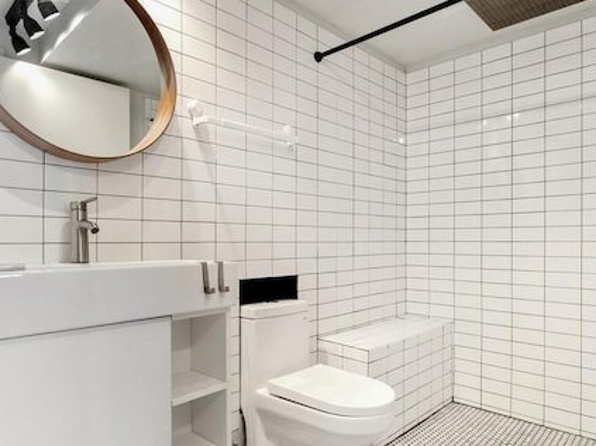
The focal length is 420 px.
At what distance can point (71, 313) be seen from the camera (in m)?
1.02

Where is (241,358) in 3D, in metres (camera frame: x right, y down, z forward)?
(-0.25, 0.60, 1.83)

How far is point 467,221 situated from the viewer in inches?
108

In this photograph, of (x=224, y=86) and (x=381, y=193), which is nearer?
(x=224, y=86)

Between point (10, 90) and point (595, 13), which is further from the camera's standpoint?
point (595, 13)

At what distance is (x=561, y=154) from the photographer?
243 cm

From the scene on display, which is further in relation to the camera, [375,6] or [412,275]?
[412,275]

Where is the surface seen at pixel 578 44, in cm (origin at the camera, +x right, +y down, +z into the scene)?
(150, -96, 240)

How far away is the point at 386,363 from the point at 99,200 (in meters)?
1.54

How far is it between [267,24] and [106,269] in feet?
5.00

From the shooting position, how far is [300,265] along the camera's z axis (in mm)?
2170

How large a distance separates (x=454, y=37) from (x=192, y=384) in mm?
2455

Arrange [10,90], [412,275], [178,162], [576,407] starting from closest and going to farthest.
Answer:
1. [10,90]
2. [178,162]
3. [576,407]
4. [412,275]

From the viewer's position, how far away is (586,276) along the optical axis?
2.32 metres

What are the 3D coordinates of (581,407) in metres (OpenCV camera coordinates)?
(1.50, 0.99, 2.29)

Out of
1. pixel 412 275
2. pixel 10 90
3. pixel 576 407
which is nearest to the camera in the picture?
pixel 10 90

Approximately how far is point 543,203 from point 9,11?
2.64 metres

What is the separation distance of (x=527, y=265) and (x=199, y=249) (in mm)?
1908

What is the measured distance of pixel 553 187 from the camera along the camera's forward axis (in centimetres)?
245

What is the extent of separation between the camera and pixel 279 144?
213 centimetres

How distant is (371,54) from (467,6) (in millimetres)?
608

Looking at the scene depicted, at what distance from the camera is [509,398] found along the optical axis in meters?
2.52

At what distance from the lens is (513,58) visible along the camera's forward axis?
8.56 ft
